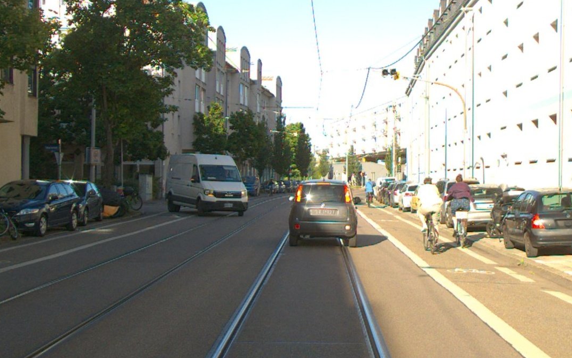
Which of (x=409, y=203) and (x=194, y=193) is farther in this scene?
(x=409, y=203)

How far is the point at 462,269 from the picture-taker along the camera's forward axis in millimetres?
15873

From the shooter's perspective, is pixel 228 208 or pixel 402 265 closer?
pixel 402 265

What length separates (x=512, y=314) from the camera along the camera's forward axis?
10475mm

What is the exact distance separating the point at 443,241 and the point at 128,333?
1569cm

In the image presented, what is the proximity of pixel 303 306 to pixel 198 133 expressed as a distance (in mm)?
60855

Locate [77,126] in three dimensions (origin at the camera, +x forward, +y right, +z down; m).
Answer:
(55.42, -13.21, -3.17)

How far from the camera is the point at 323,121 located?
79381mm

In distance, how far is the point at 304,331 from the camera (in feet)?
29.0

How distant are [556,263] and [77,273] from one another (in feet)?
29.1

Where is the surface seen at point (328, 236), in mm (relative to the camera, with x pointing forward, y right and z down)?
(20177, 993, 1271)

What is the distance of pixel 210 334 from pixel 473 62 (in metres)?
38.9

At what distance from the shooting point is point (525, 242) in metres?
19.2

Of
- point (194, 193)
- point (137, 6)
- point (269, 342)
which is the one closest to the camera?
point (269, 342)

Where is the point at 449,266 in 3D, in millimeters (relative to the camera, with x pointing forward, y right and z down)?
(16398, 3138, 1605)

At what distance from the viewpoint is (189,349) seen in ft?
25.8

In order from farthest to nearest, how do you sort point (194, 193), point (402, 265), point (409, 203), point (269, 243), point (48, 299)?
point (409, 203) → point (194, 193) → point (269, 243) → point (402, 265) → point (48, 299)

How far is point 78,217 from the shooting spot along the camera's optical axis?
2783 centimetres

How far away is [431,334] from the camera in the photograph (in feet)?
28.6

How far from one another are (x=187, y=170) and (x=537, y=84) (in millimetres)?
15727

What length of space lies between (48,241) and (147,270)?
8.69 meters

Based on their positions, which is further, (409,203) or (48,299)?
(409,203)

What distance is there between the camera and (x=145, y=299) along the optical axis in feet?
36.5
